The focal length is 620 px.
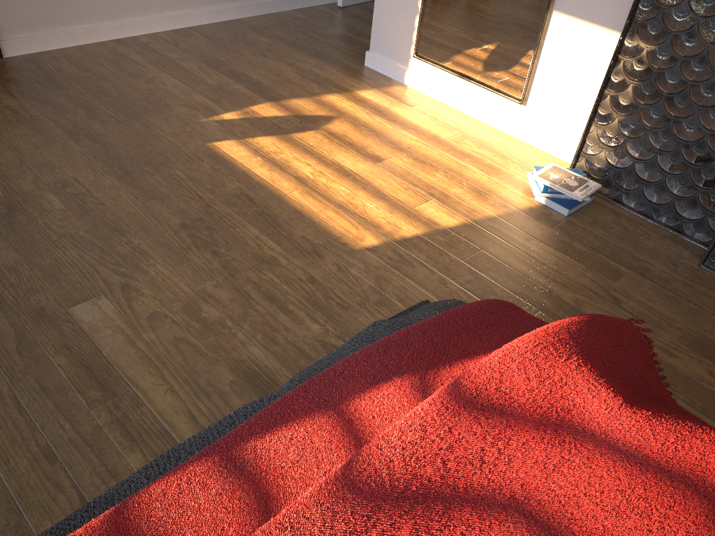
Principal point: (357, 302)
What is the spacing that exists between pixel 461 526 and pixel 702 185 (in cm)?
206

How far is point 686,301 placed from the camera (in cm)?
208

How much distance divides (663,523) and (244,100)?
2678 mm

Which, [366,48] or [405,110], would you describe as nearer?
[405,110]

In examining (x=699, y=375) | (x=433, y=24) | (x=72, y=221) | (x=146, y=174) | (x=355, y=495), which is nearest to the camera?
(x=355, y=495)

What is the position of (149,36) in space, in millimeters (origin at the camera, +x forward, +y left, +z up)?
(3478, 1168, 1493)

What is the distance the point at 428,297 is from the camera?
6.47 feet

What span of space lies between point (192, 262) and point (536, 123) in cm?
174

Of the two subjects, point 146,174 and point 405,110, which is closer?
point 146,174

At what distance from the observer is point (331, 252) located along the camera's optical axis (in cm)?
210

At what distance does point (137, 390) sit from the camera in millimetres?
1579

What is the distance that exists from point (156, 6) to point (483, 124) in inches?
77.8

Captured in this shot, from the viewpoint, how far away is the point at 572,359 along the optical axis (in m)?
0.95

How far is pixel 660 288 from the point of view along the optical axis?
2127 millimetres

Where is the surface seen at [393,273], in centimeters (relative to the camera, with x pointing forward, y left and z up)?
(205, -12, 9)

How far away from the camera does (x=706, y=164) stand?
225 cm

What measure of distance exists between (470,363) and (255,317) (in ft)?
3.08

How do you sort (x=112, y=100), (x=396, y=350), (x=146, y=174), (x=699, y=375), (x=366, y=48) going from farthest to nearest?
(x=366, y=48)
(x=112, y=100)
(x=146, y=174)
(x=699, y=375)
(x=396, y=350)

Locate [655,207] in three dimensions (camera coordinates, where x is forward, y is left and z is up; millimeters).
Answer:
(2435, -1175, 372)

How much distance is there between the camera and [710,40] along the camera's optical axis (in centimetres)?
210

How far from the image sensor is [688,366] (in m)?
1.85

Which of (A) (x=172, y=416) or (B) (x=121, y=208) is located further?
(B) (x=121, y=208)

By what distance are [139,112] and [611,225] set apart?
6.78 ft
